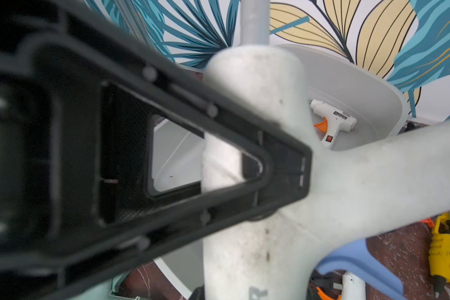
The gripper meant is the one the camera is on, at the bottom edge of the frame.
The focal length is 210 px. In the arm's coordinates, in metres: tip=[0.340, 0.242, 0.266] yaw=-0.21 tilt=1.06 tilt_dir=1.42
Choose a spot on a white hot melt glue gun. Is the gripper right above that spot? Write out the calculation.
White hot melt glue gun: pixel (251, 253)
Where the gripper would land: (255, 298)
Error right in the picture ≈ 0.002 m
Error up in the picture ≈ 0.009 m
Picture right, in the arm's axes = (cos(yaw), sin(yaw)) = (cos(-0.21), sin(-0.21)) = (0.978, -0.208)
Picture up, in the arm's axes = (-sin(yaw), cos(yaw)) = (0.208, 0.978)
Move = error right × picture right + error up × picture up = 0.002 × (0.978, -0.208) + 0.009 × (0.208, 0.978) = (0.004, 0.008) m
Target = tip + move = (0.340, 0.242) + (0.004, 0.008) = (0.344, 0.250) m
Length of the move = √(0.004² + 0.008²) = 0.009 m
Lined up (within 0.02 m)? 0.009 < 0.02, so yes
